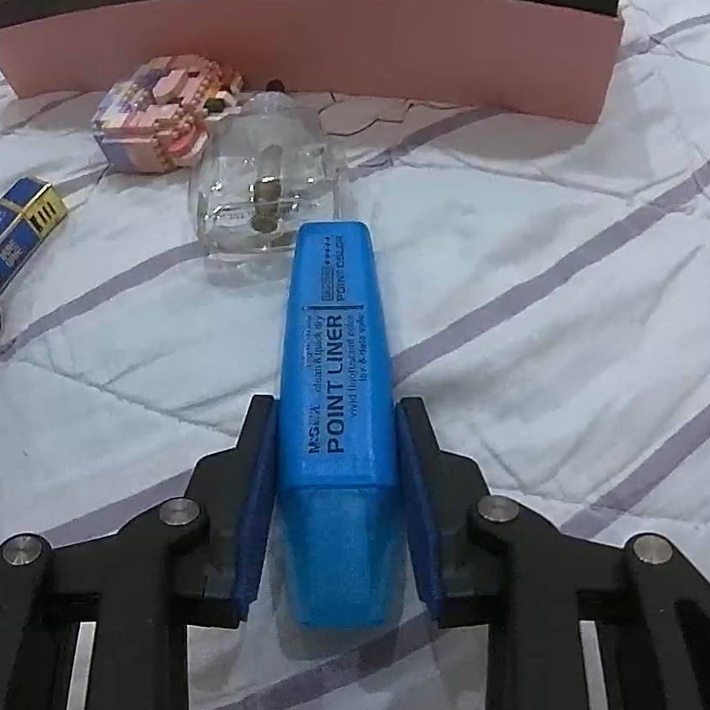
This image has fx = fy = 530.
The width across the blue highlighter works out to 24 mm.
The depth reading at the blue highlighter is 106 mm.
